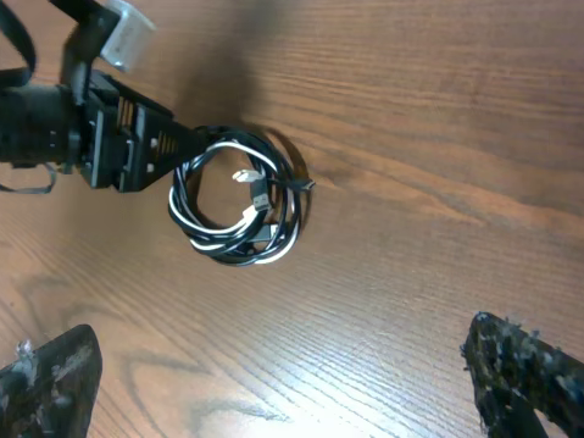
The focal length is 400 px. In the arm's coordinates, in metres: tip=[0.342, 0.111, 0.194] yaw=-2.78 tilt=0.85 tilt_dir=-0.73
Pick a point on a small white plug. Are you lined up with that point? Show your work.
Small white plug: pixel (249, 178)
Where the gripper would land if lowered straight down: (413, 346)
Gap right in the image ≈ -0.120 m
Gap up in the image ≈ 0.136 m
Image right, in the arm's axes = (cos(yaw), sin(yaw)) = (cos(-2.78), sin(-2.78)) = (-0.935, -0.354)
Image up, in the arm's axes = (-sin(yaw), cos(yaw)) = (0.354, -0.935)
Move = gap right × image right + gap up × image up = -0.120 × (-0.935, -0.354) + 0.136 × (0.354, -0.935) = (0.160, -0.085) m
Goal = tip + move = (0.342, 0.111) + (0.160, -0.085) = (0.502, 0.026) m
Distance to move = √(0.160² + (-0.085)²) = 0.181 m
Lined up (within 0.02 m)? 0.181 ≥ 0.02, so no
